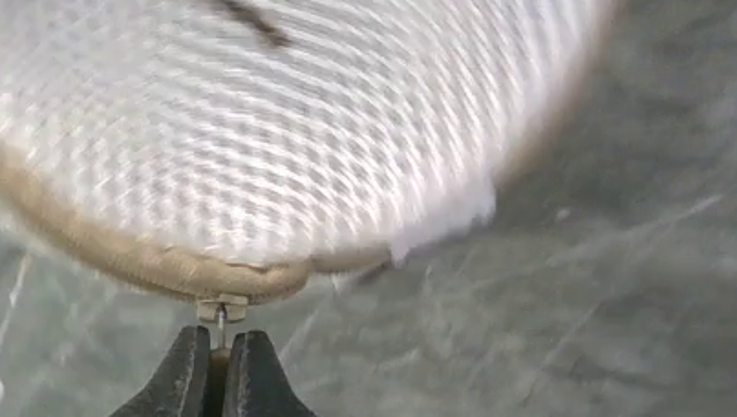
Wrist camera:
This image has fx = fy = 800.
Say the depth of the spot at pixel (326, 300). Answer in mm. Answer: ~288 mm.
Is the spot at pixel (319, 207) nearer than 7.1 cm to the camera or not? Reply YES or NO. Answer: NO.
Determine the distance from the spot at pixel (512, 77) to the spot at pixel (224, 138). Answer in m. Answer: ~0.061 m.
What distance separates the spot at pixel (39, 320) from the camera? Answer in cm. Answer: ~31.9 cm.
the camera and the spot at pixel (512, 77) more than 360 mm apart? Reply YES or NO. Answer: NO.
